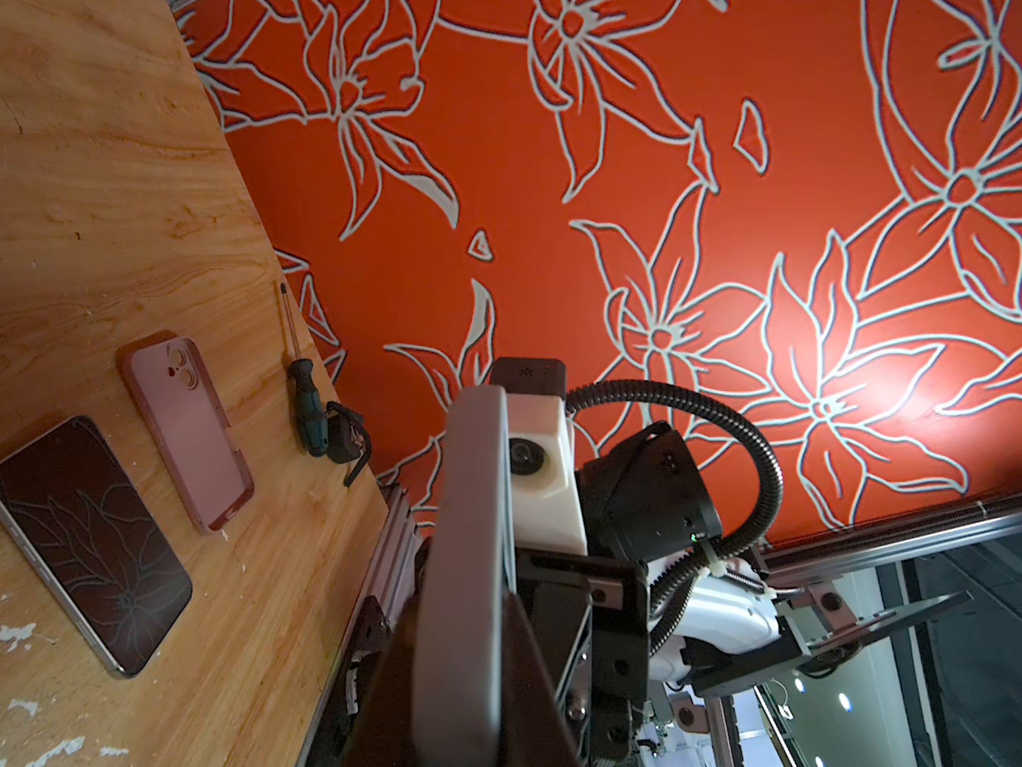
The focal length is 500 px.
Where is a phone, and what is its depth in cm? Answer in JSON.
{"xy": [61, 493], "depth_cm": 29.6}
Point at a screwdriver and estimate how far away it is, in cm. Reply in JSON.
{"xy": [312, 425], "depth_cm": 56.5}
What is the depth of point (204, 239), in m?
0.521
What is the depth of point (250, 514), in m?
0.455
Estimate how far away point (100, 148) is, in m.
0.421
